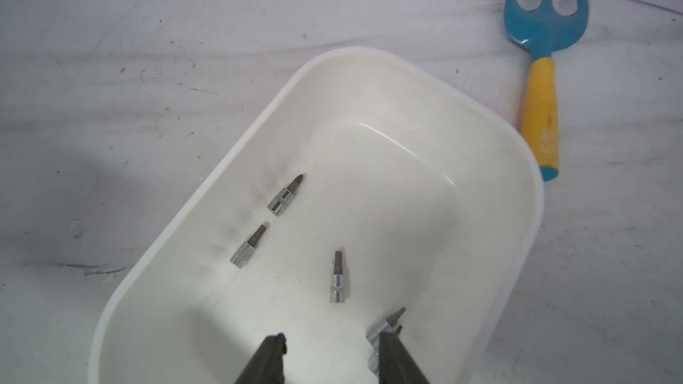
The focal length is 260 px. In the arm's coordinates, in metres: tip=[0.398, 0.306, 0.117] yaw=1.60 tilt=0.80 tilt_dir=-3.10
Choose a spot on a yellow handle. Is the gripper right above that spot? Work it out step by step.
Yellow handle: pixel (540, 124)
Where the gripper would land: (332, 323)
Error right in the picture ≈ 0.165 m
Error up in the picture ≈ 0.137 m
Picture right, in the arm's axes = (cos(yaw), sin(yaw)) = (cos(1.60), sin(1.60)) = (-0.029, 1.000)
Picture up, in the arm's axes = (-sin(yaw), cos(yaw)) = (-1.000, -0.029)
Move = error right × picture right + error up × picture up = 0.165 × (-0.029, 1.000) + 0.137 × (-1.000, -0.029) = (-0.142, 0.161) m
Target = tip + move = (0.398, 0.306) + (-0.142, 0.161) = (0.256, 0.467) m
Length of the move = √((-0.142)² + 0.161²) = 0.215 m
Lined up (within 0.02 m)? 0.215 ≥ 0.02, so no
